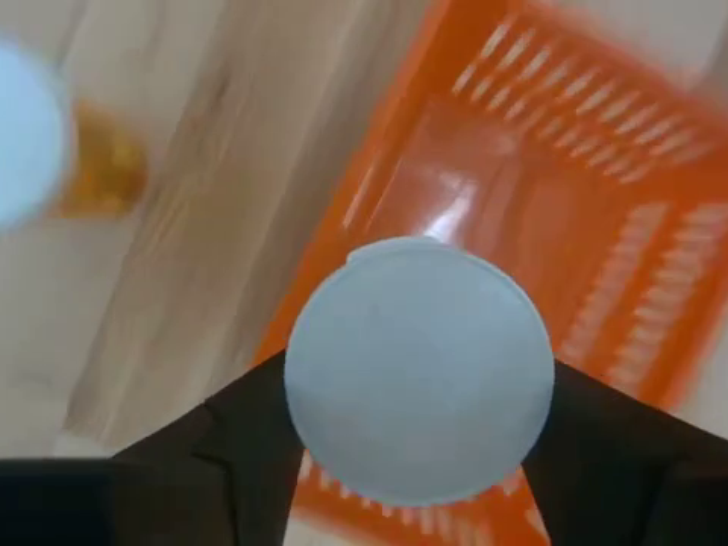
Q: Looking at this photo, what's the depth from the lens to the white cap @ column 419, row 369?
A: Depth: 0.082 m.
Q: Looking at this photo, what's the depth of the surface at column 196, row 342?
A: Depth: 0.184 m.
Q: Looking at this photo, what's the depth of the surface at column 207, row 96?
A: Depth: 0.177 m.
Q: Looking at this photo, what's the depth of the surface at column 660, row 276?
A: Depth: 0.156 m.
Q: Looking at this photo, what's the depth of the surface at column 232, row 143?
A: Depth: 0.179 m.
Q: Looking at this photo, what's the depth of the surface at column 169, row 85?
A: Depth: 0.175 m.
